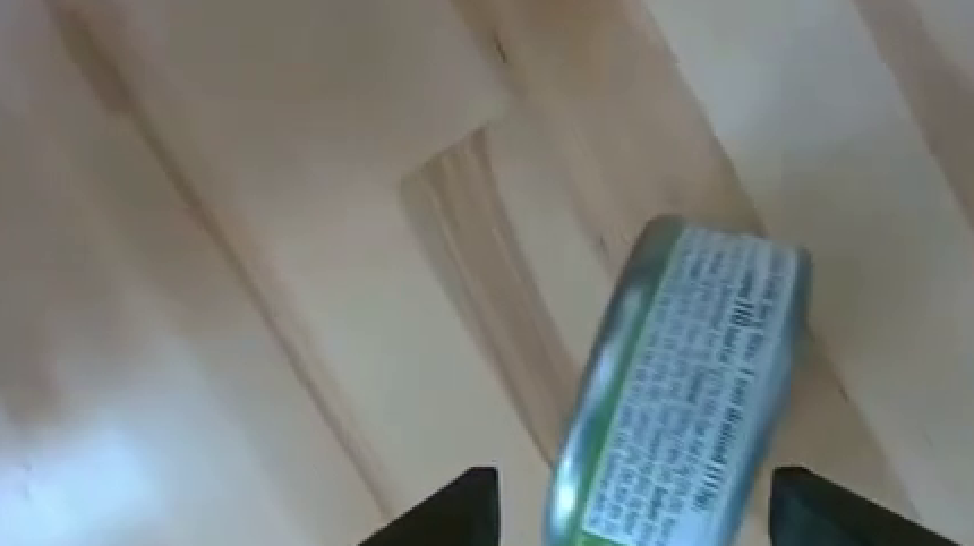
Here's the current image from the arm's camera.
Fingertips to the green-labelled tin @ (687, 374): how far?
Approximately 2.0 centimeters.

